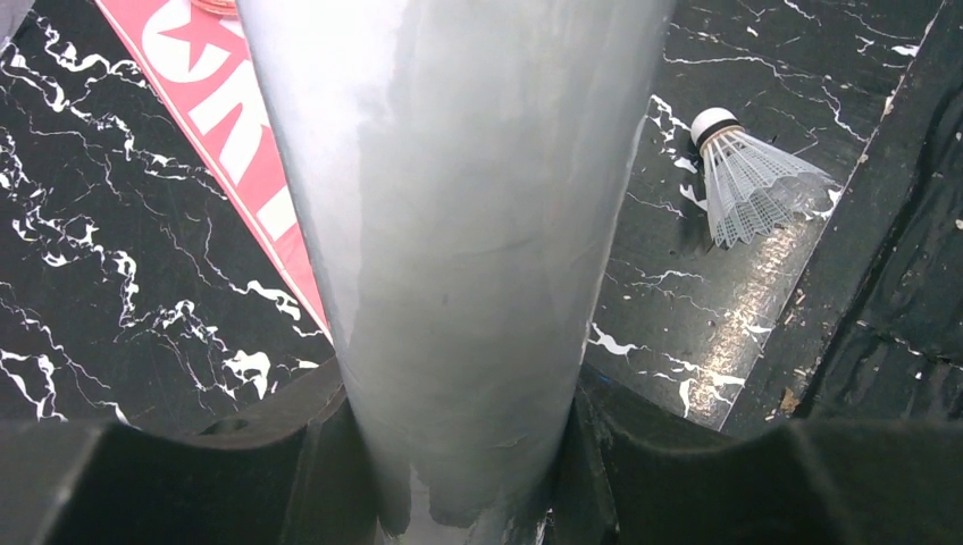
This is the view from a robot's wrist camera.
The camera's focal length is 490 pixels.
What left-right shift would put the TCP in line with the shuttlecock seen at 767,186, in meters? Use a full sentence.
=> The lateral move that lines the hand up with the shuttlecock seen at 767,186 is 0.182 meters to the right.
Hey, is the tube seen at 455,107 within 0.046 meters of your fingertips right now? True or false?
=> false
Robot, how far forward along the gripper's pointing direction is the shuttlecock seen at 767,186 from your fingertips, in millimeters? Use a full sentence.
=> Moving straight along its axis, the tool tip reaches the level of the shuttlecock seen at 767,186 after 153 millimeters.
